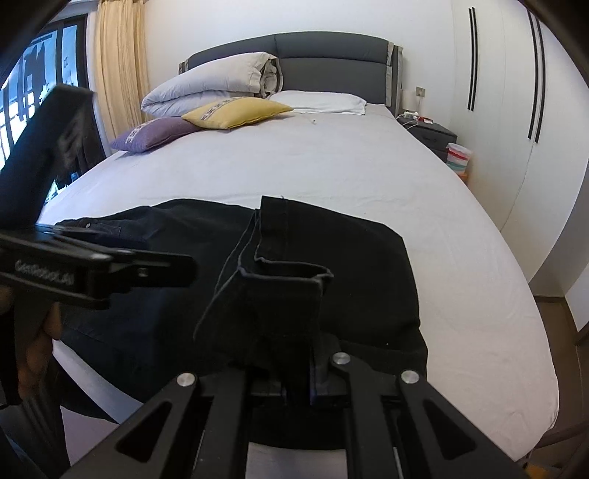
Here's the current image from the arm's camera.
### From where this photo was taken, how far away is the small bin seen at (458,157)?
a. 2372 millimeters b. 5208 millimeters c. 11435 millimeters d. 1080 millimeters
d

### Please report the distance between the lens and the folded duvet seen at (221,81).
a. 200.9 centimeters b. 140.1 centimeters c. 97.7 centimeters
c

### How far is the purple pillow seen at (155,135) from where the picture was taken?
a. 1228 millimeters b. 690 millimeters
b

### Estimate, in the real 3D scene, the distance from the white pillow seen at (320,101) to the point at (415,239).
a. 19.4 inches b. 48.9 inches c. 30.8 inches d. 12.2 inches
b

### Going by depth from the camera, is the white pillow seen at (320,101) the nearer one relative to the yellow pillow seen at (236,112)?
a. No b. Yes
a

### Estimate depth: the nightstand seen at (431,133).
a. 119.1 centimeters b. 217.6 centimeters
a

